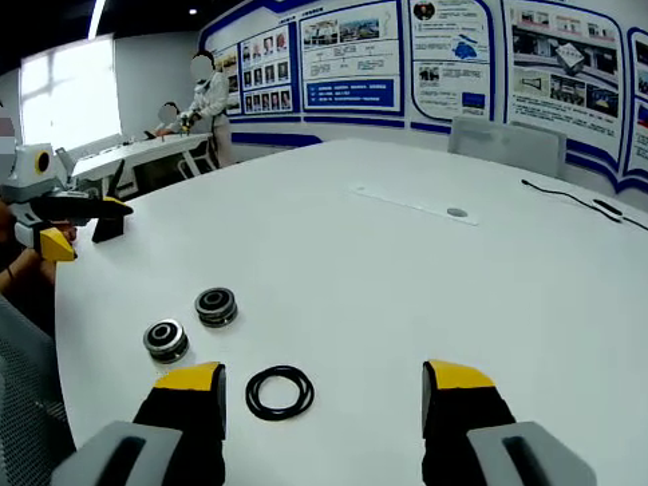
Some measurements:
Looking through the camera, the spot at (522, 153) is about 0.8m away.
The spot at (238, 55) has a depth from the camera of 3.0m.
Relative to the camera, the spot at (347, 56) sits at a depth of 2.1m.
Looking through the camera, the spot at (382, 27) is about 1.8m away.
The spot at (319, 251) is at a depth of 0.4m.
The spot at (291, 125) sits 3.0m from the camera.
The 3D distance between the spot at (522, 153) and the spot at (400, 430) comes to 1.0m.
